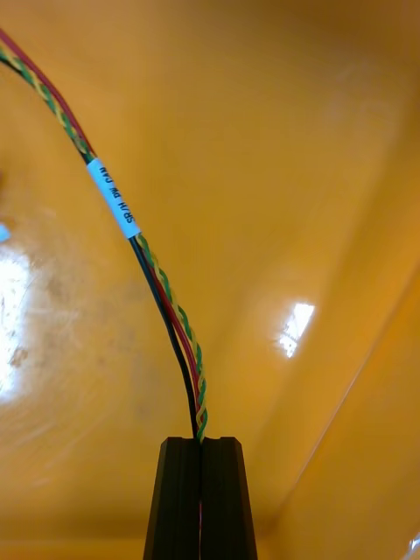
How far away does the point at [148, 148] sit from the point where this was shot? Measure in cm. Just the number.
12.3

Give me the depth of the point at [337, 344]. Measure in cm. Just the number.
17.7

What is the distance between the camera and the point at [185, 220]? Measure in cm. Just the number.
13.6

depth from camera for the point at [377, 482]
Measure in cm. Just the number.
17.1

